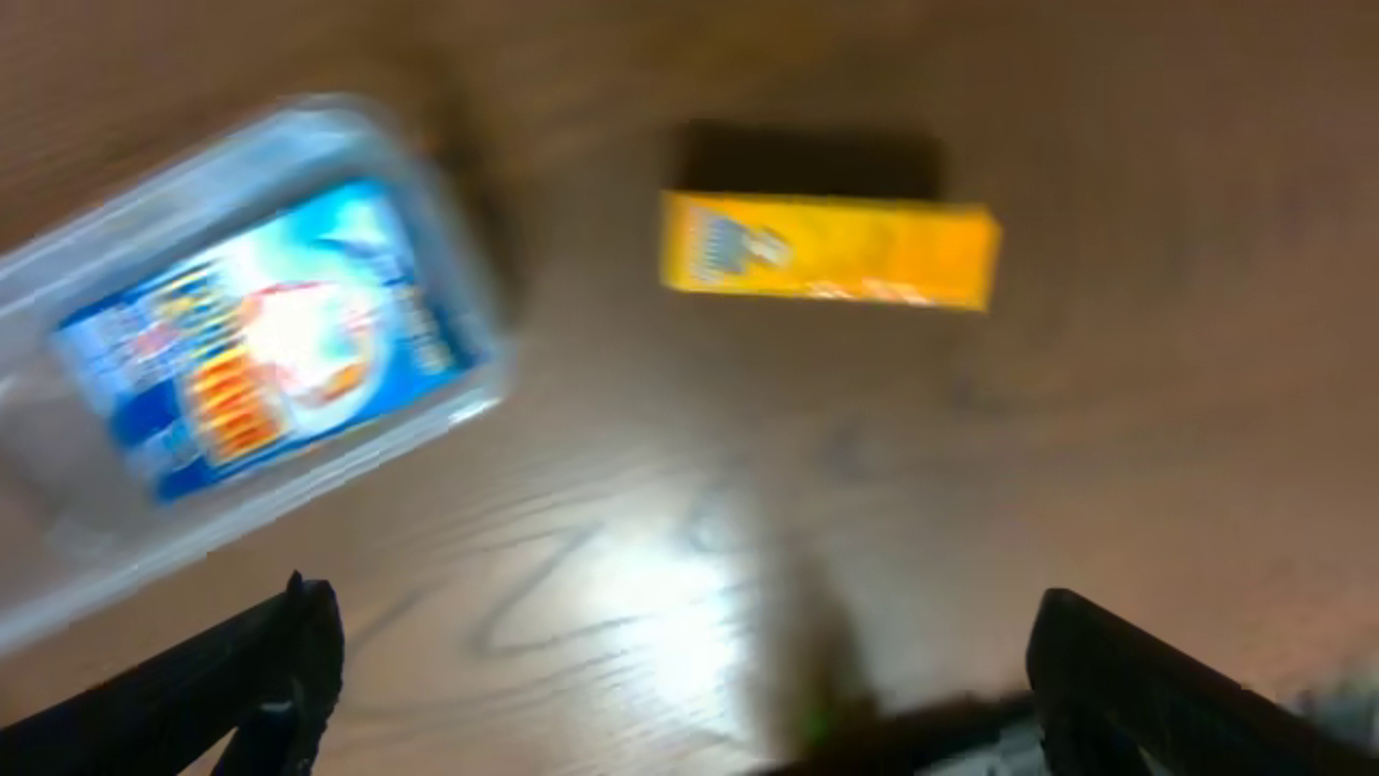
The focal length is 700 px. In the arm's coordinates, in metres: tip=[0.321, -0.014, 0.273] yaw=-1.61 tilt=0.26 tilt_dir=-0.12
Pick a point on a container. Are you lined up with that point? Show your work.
Container: pixel (113, 518)
Going straight down, the gripper lands at: (674, 363)
Error right in the picture ≈ -0.314 m
Error up in the picture ≈ -0.086 m
Picture right, in the arm's axes = (cos(yaw), sin(yaw)) = (cos(-1.61), sin(-1.61)) = (-0.039, -0.999)
Picture up, in the arm's axes = (-sin(yaw), cos(yaw)) = (0.999, -0.039)
Move = error right × picture right + error up × picture up = -0.314 × (-0.039, -0.999) + (-0.086) × (0.999, -0.039) = (-0.074, 0.317) m
Target = tip + move = (0.321, -0.014) + (-0.074, 0.317) = (0.247, 0.303) m
Distance to move = √((-0.074)² + 0.317²) = 0.326 m
Lined up (within 0.02 m)? 0.326 ≥ 0.02, so no
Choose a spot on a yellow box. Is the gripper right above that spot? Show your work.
Yellow box: pixel (755, 244)
Going straight down, the gripper lands at: (674, 363)
Error right in the picture ≈ 0.035 m
Error up in the picture ≈ 0.060 m
Picture right, in the arm's axes = (cos(yaw), sin(yaw)) = (cos(-1.61), sin(-1.61)) = (-0.039, -0.999)
Picture up, in the arm's axes = (-sin(yaw), cos(yaw)) = (0.999, -0.039)
Move = error right × picture right + error up × picture up = 0.035 × (-0.039, -0.999) + 0.060 × (0.999, -0.039) = (0.059, -0.037) m
Target = tip + move = (0.321, -0.014) + (0.059, -0.037) = (0.380, -0.051) m
Distance to move = √(0.059² + (-0.037)²) = 0.070 m
Lined up (within 0.02 m)? 0.070 ≥ 0.02, so no
